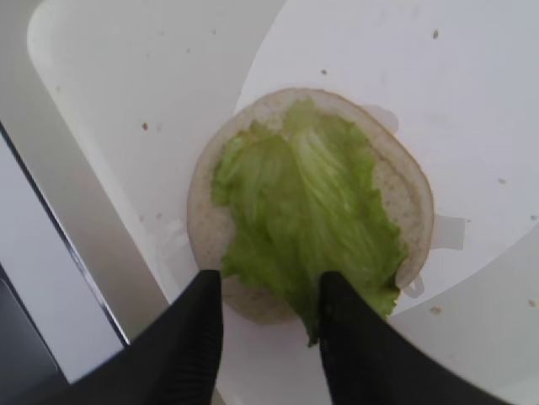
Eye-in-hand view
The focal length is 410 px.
* **the light green lettuce at 295,186 separation from fingertips (cm):** 3
